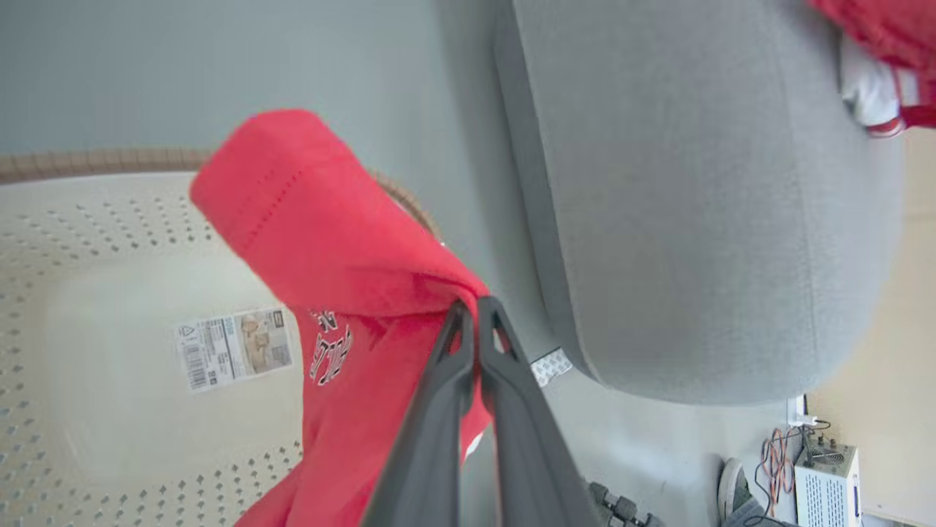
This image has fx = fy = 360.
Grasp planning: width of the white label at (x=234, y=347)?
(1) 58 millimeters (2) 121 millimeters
1
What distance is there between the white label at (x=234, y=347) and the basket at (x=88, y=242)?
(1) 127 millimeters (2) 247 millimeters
1
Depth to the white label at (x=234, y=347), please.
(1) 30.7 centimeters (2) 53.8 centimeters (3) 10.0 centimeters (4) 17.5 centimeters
1
